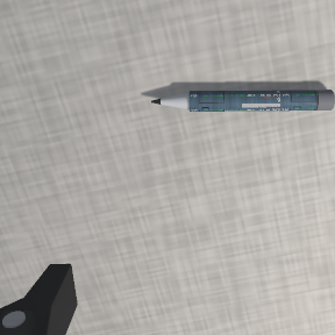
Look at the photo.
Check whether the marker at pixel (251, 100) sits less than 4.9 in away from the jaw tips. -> no
